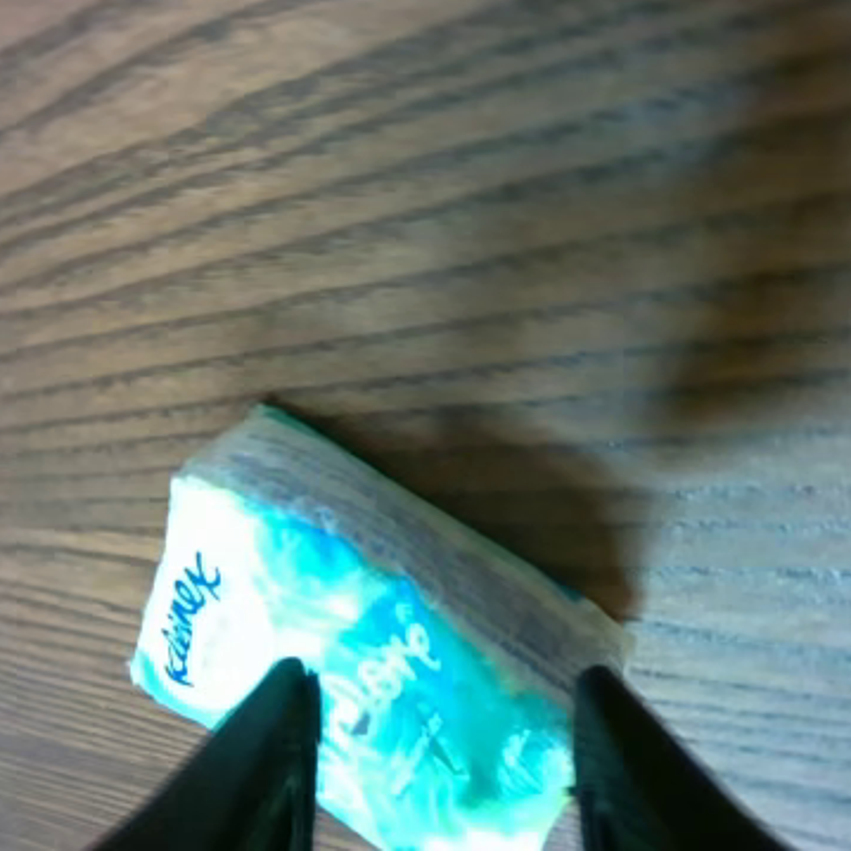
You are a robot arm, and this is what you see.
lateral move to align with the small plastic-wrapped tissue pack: 0.020 m to the left
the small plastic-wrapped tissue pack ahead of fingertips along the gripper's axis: 0.017 m
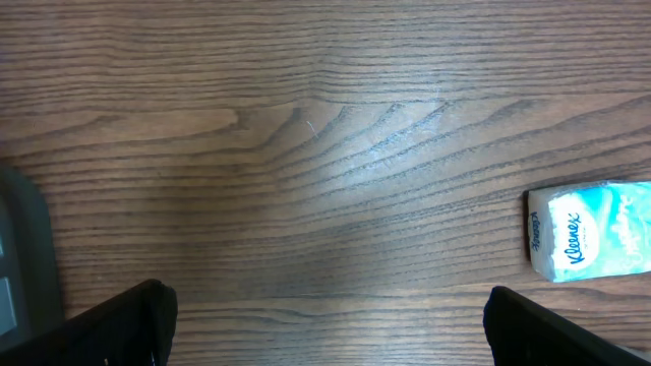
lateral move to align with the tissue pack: 0.150 m to the right
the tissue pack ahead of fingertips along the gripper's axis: 0.087 m
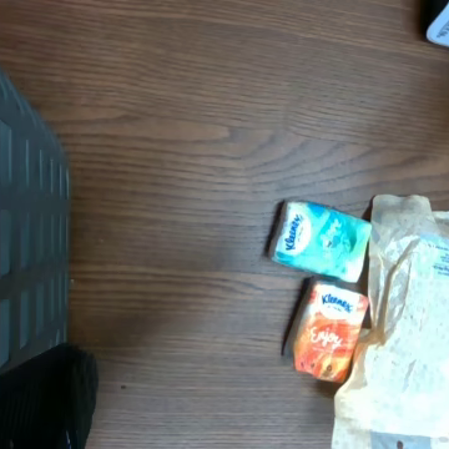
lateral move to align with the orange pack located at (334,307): 0.043 m to the right
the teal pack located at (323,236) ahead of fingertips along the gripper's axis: 0.220 m
